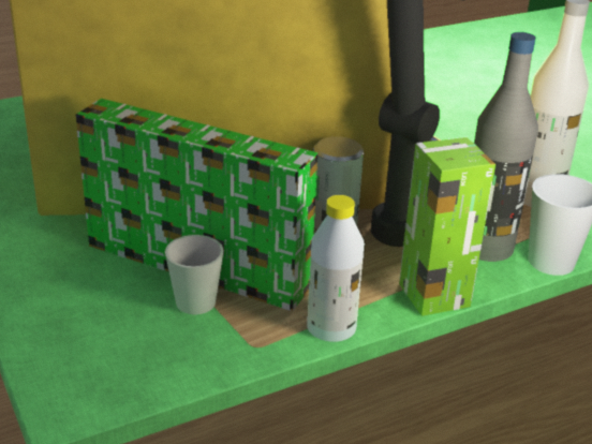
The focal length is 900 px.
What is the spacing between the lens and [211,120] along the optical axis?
1197 millimetres

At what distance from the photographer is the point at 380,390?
2343 millimetres

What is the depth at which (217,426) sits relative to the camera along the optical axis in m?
2.219

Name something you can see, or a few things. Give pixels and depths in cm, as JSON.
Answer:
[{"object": "bottle", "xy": [560, 98], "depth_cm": 122.1}, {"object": "can", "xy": [337, 174], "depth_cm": 118.0}, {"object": "box", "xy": [445, 224], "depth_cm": 102.7}]

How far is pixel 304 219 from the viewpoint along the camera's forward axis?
1.043m

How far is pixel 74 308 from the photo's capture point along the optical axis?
1.085 m

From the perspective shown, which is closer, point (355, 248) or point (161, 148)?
point (355, 248)

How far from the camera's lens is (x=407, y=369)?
2.416m

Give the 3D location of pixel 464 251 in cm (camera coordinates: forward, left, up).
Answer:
(105.9, -19.9, -3.5)

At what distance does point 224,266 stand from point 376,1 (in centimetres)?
38.2

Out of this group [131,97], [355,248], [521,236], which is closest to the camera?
[355,248]

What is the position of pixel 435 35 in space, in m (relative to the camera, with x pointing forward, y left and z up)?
(1.889, -0.294, 0.392)

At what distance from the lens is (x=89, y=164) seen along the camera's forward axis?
111.9 cm

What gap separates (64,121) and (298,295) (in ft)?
1.264

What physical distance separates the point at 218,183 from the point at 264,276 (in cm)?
12.7

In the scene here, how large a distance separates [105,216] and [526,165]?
53.5 cm

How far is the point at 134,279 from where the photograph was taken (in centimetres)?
113.7

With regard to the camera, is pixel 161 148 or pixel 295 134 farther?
pixel 295 134
